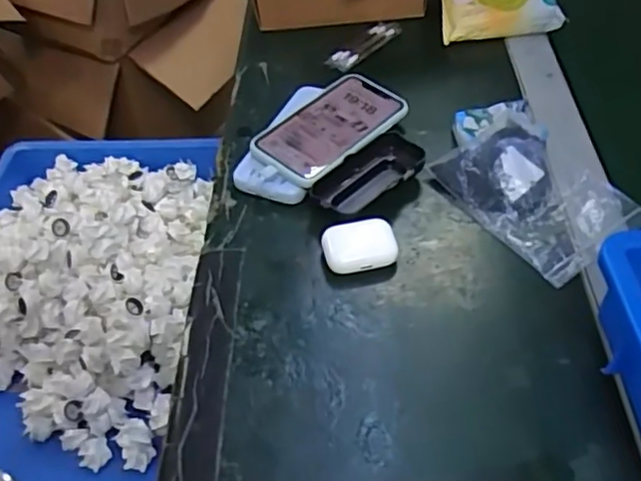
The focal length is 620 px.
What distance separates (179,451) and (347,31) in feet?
1.721

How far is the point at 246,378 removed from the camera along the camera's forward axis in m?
0.443

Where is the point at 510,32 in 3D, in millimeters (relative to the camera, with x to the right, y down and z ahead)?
(216, -235, 704)

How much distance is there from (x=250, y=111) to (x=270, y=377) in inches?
12.06

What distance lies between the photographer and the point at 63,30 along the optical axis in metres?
1.270

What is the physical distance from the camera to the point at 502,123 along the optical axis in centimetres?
58.7

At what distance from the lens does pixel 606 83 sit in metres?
1.413

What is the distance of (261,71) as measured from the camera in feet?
2.309

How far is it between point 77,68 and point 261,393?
3.855 ft

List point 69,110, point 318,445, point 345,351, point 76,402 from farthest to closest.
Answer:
point 69,110, point 76,402, point 345,351, point 318,445

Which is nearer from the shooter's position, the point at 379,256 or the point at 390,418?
the point at 390,418

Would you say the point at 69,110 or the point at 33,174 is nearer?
the point at 33,174

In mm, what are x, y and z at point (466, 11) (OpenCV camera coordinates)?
(167, -262, 712)

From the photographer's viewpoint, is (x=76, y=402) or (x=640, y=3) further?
(x=640, y=3)

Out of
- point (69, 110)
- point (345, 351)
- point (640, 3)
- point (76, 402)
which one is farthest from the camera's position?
point (69, 110)

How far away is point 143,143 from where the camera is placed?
0.907 metres

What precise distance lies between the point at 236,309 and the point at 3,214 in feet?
1.686

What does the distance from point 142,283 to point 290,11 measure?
1.222 feet

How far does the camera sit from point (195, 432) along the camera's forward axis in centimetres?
41.5

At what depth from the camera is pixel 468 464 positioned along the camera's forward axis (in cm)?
39.4

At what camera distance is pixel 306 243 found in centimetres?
52.2

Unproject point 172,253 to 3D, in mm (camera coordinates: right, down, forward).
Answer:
(-189, 17, 793)

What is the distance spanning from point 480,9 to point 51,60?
3.433ft
